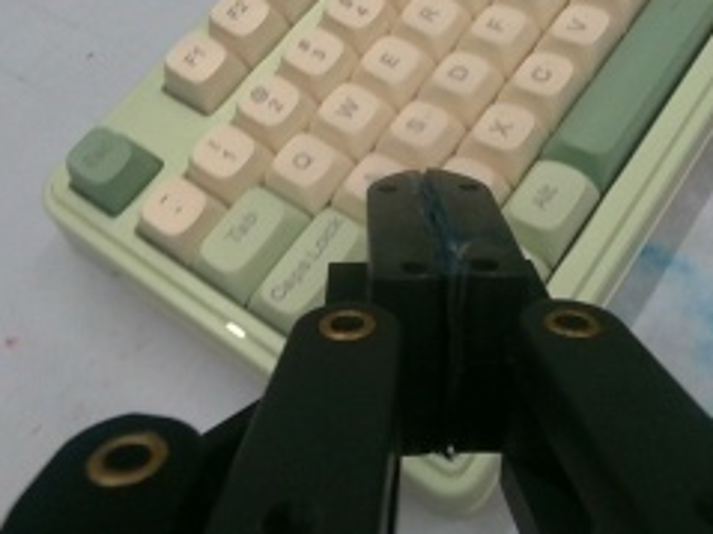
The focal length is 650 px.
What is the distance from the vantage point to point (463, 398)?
0.290ft

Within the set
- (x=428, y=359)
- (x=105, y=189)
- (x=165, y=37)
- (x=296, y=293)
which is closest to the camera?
(x=428, y=359)

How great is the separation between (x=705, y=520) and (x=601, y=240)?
0.105m

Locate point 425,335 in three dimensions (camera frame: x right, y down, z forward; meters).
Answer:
(0.009, 0.009, 0.087)

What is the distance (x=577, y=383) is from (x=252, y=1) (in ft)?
0.514

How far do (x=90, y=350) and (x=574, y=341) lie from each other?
155 millimetres

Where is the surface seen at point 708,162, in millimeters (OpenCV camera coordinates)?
(97, -29, 173)

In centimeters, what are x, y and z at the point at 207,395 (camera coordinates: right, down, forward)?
(-4.0, 3.4, 17.6)

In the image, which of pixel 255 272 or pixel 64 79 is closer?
pixel 255 272

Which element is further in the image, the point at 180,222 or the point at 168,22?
the point at 168,22

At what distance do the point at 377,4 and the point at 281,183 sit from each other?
0.196 ft

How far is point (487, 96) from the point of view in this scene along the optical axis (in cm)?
16.7

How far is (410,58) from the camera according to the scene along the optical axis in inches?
6.82

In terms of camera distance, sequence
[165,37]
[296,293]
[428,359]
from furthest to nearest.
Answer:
[165,37], [296,293], [428,359]

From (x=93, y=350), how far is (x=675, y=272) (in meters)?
0.162

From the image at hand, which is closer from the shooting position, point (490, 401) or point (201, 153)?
point (490, 401)

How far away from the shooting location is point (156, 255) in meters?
0.167

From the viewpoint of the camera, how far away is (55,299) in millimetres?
202

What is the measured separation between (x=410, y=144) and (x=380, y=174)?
0.035ft

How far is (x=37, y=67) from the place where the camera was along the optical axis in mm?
254

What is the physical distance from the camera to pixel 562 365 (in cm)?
7.0

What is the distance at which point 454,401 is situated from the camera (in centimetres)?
8.9

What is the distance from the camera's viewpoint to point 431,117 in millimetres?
163
